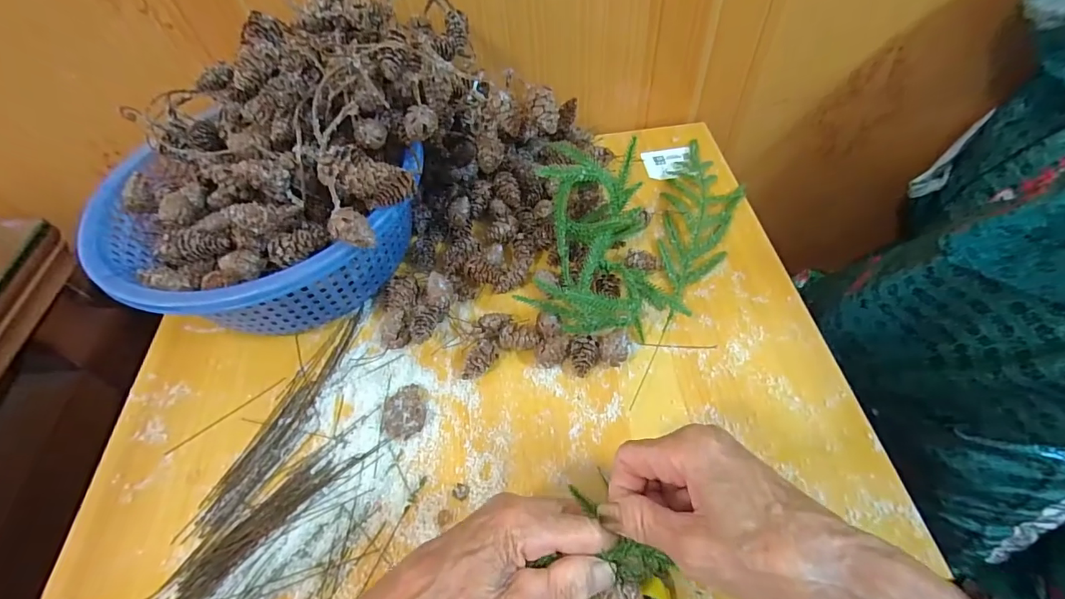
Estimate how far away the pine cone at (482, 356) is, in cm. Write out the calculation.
Edges: (495, 341), (461, 378)
Real span: about 4.2 cm
Apparent span = sqrt((495 - 461)^2 + (378 - 341)^2) = 50 px
Focal length: about 460 px
Depth = focal length * real span / apparent span = 460 * 4.2 / 50 = 38.6 cm
